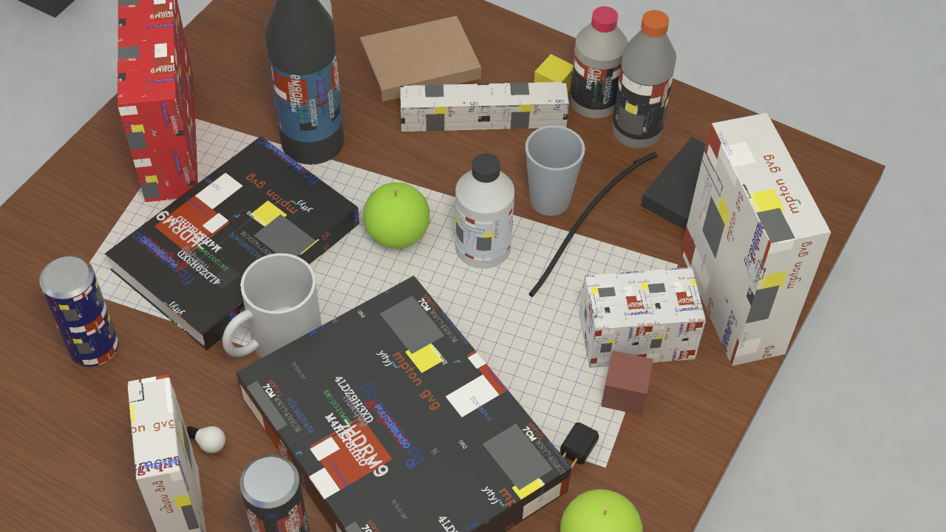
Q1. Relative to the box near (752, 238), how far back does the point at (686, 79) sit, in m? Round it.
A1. 1.3 m.

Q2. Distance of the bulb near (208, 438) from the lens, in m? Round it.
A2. 1.3 m.

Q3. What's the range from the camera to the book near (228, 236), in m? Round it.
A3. 1.5 m.

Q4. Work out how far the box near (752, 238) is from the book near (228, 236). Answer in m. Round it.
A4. 0.6 m.

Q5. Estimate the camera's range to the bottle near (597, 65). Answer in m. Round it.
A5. 1.6 m.

